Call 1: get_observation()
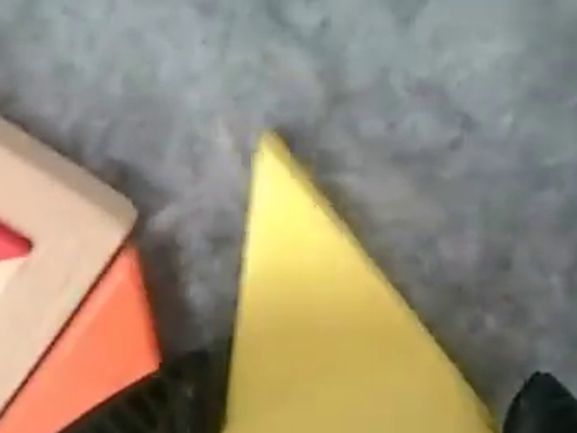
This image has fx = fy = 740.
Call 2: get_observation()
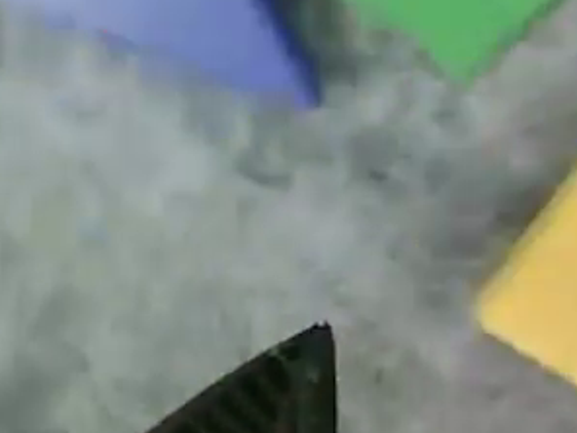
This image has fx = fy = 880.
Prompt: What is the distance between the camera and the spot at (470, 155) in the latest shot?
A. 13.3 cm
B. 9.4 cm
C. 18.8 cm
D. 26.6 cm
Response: A

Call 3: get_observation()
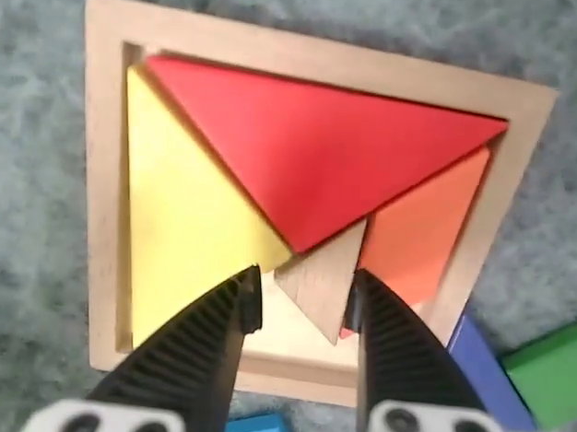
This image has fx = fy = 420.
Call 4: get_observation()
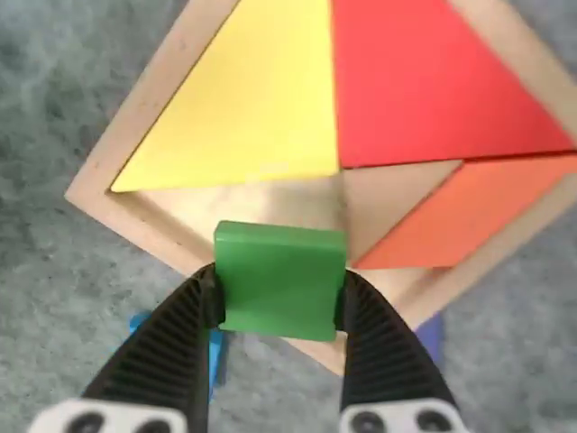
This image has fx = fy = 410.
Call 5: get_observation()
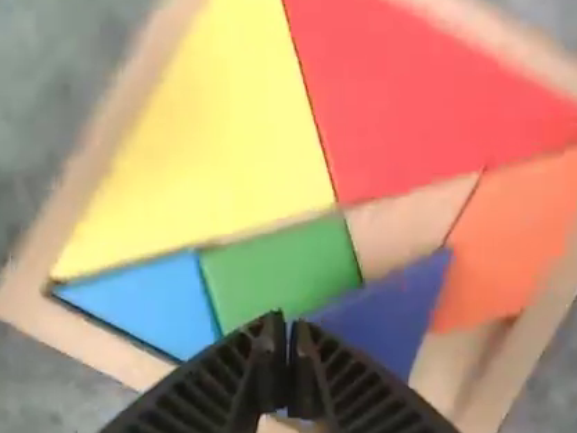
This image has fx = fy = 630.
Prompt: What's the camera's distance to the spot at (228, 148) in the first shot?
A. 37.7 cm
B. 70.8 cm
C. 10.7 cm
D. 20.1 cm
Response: C

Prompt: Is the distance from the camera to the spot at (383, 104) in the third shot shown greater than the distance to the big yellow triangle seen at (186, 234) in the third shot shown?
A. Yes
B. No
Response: B

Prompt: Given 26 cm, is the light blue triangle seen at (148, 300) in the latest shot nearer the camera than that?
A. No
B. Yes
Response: B

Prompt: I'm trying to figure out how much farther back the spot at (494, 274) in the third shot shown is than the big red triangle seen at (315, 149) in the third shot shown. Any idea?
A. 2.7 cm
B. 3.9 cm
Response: A

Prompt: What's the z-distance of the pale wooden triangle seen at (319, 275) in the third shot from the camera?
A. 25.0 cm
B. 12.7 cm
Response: B

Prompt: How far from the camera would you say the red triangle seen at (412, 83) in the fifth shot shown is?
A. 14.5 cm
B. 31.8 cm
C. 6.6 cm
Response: A

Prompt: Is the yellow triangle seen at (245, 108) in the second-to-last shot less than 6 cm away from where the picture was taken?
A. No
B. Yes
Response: A

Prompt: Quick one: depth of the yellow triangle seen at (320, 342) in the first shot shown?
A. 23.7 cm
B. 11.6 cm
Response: B

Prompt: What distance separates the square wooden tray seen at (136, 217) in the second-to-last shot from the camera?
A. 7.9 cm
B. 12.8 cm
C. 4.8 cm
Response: B

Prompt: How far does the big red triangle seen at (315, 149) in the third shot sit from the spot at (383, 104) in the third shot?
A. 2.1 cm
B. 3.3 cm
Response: A

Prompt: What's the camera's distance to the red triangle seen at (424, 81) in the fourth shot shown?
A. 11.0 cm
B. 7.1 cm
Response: A

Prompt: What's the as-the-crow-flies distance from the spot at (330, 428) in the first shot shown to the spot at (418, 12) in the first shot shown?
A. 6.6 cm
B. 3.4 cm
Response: A

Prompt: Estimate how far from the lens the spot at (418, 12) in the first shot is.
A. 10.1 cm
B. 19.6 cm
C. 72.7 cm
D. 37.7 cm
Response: A

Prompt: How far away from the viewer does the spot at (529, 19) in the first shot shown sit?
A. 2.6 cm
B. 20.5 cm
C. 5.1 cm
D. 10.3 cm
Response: D

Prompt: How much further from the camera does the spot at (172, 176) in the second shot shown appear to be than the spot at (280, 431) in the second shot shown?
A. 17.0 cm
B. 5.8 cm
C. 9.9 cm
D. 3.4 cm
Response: D

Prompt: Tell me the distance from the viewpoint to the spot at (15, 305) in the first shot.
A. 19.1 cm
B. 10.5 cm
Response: B

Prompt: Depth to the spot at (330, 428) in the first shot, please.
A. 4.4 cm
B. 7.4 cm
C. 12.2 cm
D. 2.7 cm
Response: C

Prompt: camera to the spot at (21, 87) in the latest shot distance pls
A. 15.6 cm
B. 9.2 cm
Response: A

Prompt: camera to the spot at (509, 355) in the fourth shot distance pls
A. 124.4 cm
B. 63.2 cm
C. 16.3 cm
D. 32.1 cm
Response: C

